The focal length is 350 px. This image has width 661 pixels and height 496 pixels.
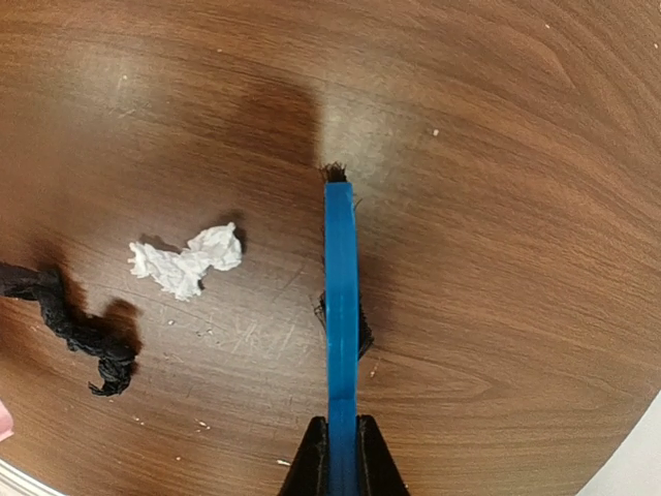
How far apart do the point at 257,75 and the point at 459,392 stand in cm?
20.8

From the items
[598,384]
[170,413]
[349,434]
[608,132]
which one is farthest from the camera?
[598,384]

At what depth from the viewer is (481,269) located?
173mm

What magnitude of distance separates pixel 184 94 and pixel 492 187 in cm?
15.1

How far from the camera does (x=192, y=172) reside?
147 millimetres

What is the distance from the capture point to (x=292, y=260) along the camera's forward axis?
0.163m

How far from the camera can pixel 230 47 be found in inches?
5.18

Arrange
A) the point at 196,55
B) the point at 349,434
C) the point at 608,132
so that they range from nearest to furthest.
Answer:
the point at 349,434 < the point at 196,55 < the point at 608,132

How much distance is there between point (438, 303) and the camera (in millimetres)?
176

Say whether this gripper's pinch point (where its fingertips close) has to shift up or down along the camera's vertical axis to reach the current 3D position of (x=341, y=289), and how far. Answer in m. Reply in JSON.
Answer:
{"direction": "up", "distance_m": 0.044}

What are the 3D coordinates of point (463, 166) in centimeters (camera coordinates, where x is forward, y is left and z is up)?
(15.6, -6.0, 3.7)

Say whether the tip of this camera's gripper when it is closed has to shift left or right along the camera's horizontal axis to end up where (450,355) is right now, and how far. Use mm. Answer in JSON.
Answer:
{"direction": "right", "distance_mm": 65}

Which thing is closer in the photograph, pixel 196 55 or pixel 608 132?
pixel 196 55

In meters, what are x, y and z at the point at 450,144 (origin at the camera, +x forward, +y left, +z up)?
(0.152, -0.053, 0.047)

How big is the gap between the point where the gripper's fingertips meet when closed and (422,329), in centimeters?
9.9

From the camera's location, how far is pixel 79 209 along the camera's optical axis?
0.146m

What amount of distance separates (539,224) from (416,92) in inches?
3.80

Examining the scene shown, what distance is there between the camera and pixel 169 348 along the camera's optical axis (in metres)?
0.173

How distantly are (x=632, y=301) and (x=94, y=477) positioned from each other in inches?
18.28

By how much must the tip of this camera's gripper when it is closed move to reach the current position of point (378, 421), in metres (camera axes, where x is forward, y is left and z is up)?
(0.107, -0.025, -0.054)

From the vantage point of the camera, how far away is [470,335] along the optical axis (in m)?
0.185

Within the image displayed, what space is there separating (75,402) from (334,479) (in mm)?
223

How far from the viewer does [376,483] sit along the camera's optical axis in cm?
6.1

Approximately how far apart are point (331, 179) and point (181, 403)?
0.523 ft

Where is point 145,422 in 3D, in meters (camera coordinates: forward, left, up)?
(0.189, 0.127, -0.117)

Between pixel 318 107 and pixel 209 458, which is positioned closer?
pixel 318 107

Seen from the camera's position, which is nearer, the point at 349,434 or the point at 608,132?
the point at 349,434
